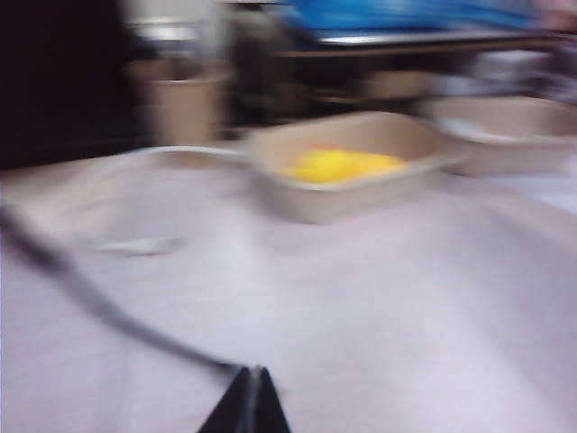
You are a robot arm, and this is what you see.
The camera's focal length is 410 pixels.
In order to align with the yellow doll mass at pixel x=337, y=164, should the arm translate left or right?
=> Right.
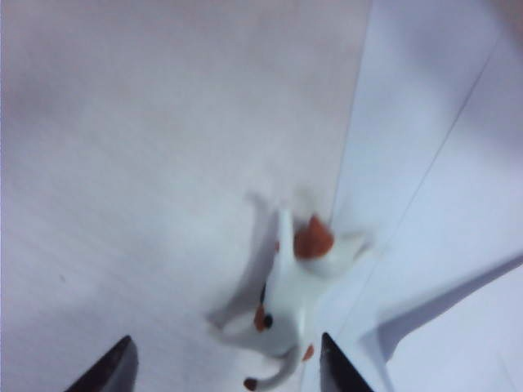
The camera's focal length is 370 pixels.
In order to align with the animal at pixel x=291, y=315, should the arm translate left or right?
=> Right.
